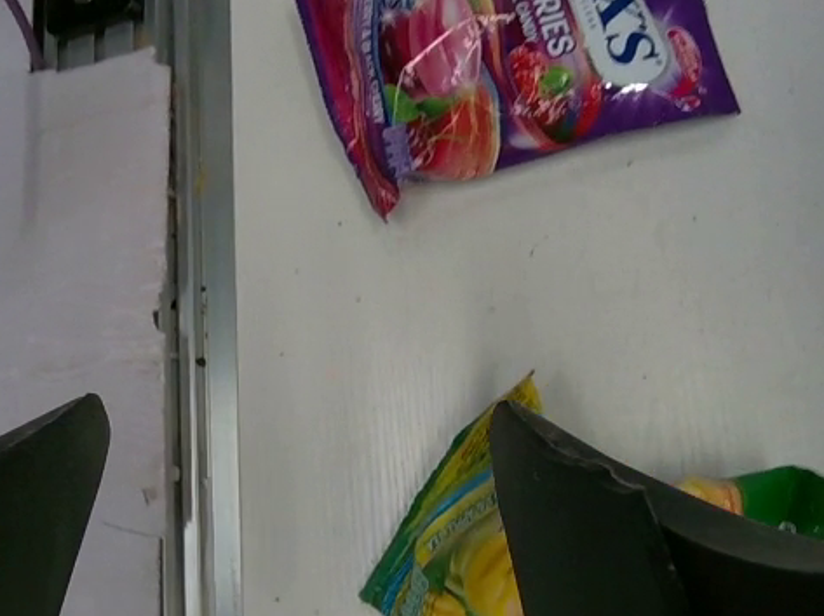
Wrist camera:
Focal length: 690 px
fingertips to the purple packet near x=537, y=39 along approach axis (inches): 8.1
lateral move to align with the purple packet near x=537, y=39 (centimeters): right: 9.6
